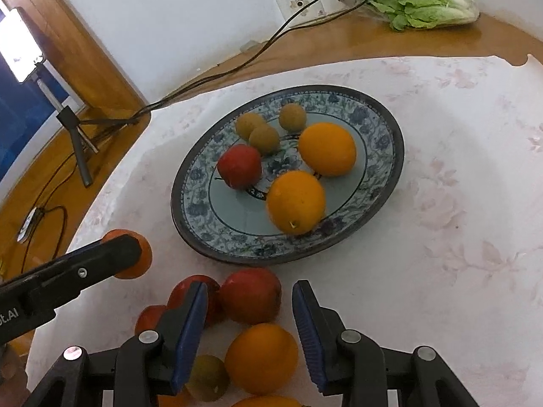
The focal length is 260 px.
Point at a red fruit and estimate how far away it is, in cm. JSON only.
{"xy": [250, 295], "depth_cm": 11.7}
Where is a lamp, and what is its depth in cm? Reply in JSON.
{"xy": [73, 126], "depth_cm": 37.4}
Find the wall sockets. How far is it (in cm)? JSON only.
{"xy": [329, 2], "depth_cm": 37.9}
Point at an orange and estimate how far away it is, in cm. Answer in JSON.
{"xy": [261, 358], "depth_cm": 10.0}
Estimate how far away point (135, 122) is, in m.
0.452
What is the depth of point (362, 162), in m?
0.157
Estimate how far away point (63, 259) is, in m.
0.105
